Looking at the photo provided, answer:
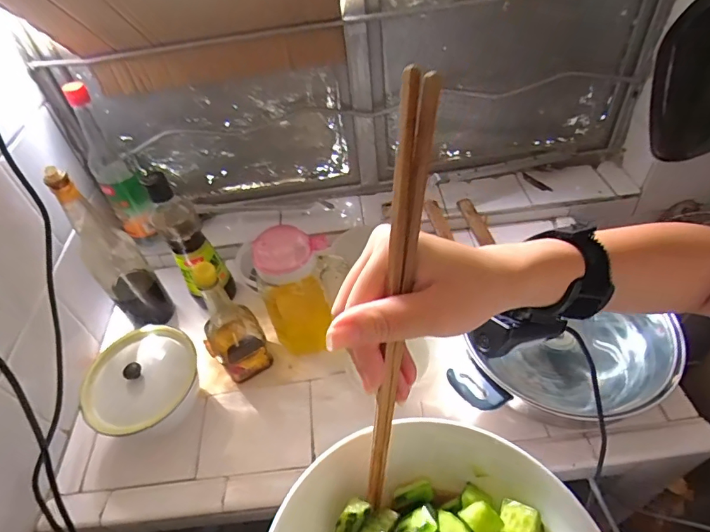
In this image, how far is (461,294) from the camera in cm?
21.5

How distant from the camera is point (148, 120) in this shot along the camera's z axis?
2.457 feet

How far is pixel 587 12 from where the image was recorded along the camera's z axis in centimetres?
69.9

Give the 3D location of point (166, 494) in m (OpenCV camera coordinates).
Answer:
(-0.237, 0.288, 0.563)

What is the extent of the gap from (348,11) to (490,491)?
648 mm

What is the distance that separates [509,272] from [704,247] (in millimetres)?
167

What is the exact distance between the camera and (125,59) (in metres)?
0.671

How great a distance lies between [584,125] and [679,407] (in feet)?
1.727

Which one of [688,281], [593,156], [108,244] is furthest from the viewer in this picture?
[593,156]

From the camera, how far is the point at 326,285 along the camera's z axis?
1.992 feet

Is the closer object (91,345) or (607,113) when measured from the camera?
(91,345)

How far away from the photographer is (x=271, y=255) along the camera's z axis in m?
0.563

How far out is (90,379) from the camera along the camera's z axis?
596 mm

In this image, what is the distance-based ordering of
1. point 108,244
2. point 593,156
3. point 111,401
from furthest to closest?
point 593,156
point 108,244
point 111,401

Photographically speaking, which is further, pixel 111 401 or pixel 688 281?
pixel 111 401

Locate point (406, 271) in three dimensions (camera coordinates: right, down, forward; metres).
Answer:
(0.024, 0.002, 0.206)

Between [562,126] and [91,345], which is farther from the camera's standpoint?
[562,126]

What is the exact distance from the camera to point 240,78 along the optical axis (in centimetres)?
72.6

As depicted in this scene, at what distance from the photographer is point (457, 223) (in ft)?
2.668

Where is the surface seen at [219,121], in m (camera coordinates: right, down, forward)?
(-0.234, -0.249, 0.769)

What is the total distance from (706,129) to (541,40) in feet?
1.023

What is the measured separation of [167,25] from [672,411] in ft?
2.735

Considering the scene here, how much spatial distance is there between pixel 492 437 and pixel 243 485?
1.324 feet
